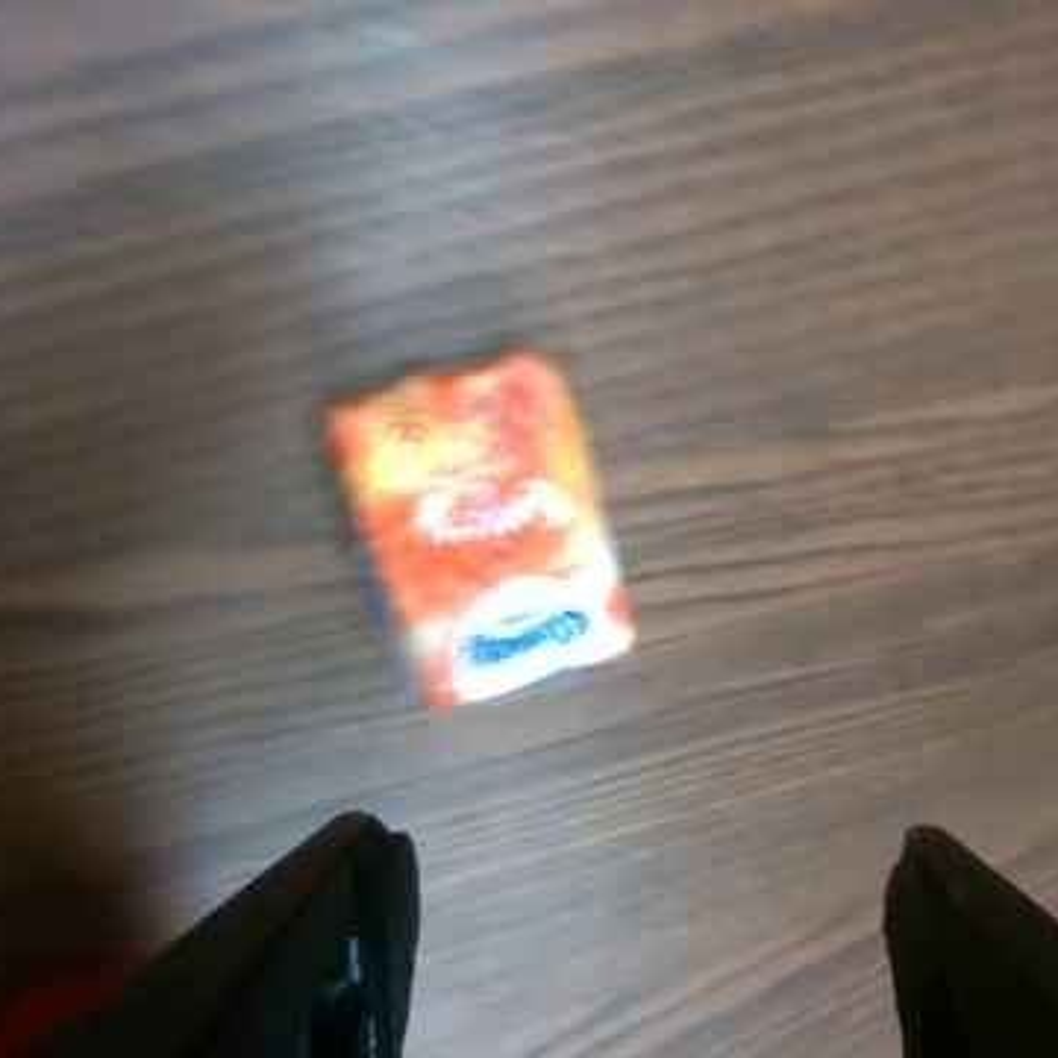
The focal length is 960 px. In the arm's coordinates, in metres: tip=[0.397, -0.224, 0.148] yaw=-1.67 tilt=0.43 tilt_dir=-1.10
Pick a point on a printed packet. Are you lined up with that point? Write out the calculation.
Printed packet: pixel (459, 451)
Spot straight below the gripper: (433, 565)
Error right in the image ≈ 0.007 m
Error up in the image ≈ 0.025 m
Image right, in the arm's axes = (cos(yaw), sin(yaw)) = (cos(-1.67), sin(-1.67)) = (-0.099, -0.995)
Image up, in the arm's axes = (-sin(yaw), cos(yaw)) = (0.995, -0.099)
Move = error right * image right + error up * image up = 0.007 * (-0.099, -0.995) + 0.025 * (0.995, -0.099) = (0.024, -0.009) m
New position = tip + move = (0.397, -0.224) + (0.024, -0.009) = (0.421, -0.233) m
Length of the move = sqrt(0.024^2 + (-0.009)^2) = 0.026 m
Lined up (within 0.02 m)? 0.026 >= 0.02, so no
